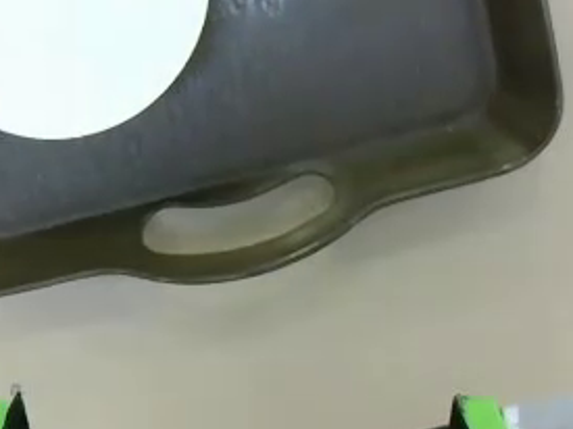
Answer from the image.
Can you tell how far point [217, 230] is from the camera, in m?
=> Its depth is about 0.325 meters.
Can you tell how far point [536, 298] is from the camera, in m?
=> Its depth is about 0.355 meters.
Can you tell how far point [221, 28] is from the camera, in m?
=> Its depth is about 0.306 meters.
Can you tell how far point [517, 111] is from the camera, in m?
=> Its depth is about 0.315 meters.
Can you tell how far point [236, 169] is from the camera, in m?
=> Its depth is about 0.324 meters.
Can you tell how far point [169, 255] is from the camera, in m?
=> Its depth is about 0.308 meters.
